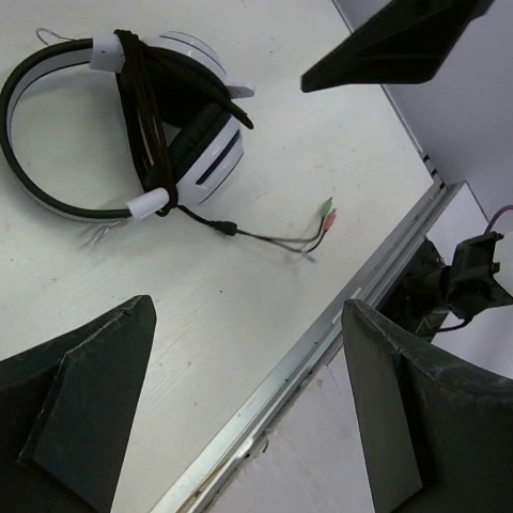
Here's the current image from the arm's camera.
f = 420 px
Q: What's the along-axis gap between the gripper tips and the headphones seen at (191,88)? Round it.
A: Looks like 0.25 m.
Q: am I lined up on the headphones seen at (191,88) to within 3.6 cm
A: No.
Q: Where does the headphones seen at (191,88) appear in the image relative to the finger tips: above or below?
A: The headphones seen at (191,88) appears above the finger tips in the image.
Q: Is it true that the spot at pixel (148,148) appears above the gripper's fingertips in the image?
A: Yes.
